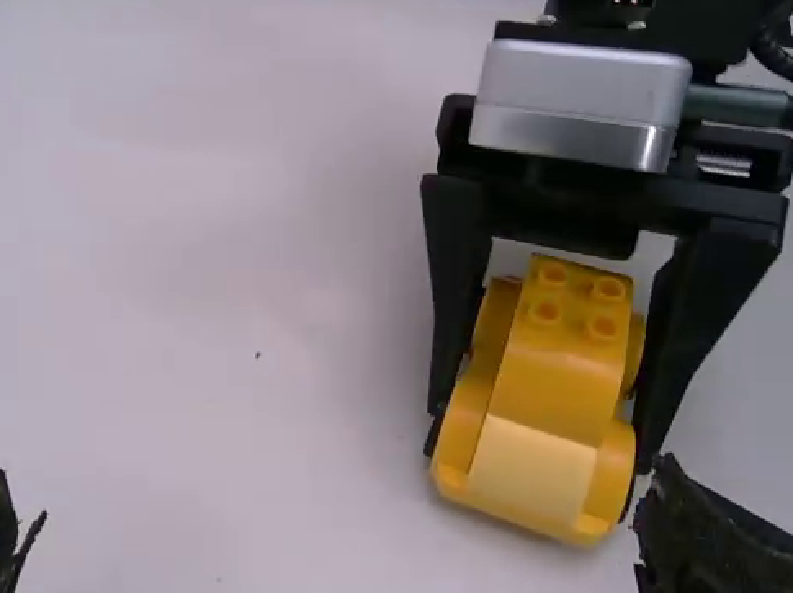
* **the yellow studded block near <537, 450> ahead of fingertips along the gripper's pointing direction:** 7 cm
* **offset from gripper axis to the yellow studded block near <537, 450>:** 6 cm right, then 5 cm down
